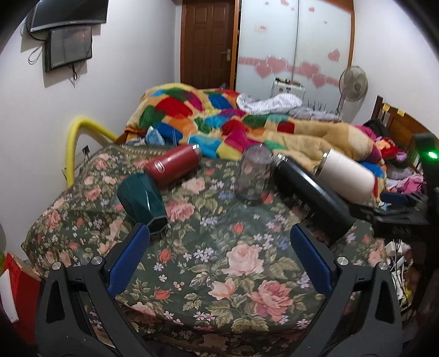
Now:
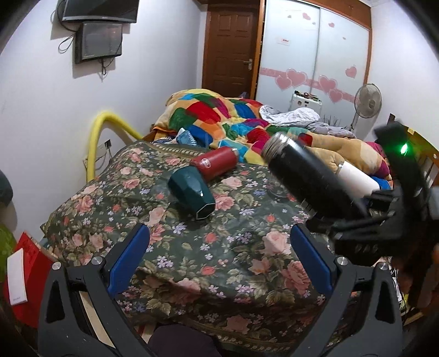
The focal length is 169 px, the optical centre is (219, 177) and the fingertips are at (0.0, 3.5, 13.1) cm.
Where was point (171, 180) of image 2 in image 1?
[119, 191]
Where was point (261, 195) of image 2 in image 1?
[227, 199]
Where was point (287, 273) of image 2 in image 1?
[259, 296]
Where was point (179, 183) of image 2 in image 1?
[124, 194]
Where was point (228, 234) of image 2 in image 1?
[185, 250]
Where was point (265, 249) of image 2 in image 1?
[230, 268]
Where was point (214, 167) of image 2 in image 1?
[170, 170]
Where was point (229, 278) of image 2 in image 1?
[185, 304]
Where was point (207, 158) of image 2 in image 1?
[161, 161]
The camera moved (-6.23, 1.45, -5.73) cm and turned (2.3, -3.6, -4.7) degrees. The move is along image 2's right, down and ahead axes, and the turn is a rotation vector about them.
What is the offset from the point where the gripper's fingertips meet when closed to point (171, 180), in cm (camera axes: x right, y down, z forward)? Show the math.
In image 1: (119, 191)
Lens distortion: too large to triangulate
Depth ≈ 31.2 cm
Right of the camera ≈ -9.2 cm
Down from the camera ≈ 0.6 cm
From the fingertips = (right, down, depth) - fingertips = (-9.2, 0.6, 31.2) - (0.0, 3.5, 13.1) = (-9.2, -2.9, 18.1) cm
If I closed now, would that point be between the fingertips? no
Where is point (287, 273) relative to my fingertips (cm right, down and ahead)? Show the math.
In image 1: (259, 296)
Lens distortion: too large to triangulate
Depth ≈ 23.0 cm
Right of the camera ≈ 11.2 cm
Down from the camera ≈ 15.8 cm
From the fingertips = (right, down, depth) - fingertips = (11.2, 15.8, 23.0) - (0.0, 3.5, 13.1) = (11.2, 12.3, 9.9) cm
If I closed now, would that point be between the fingertips? no
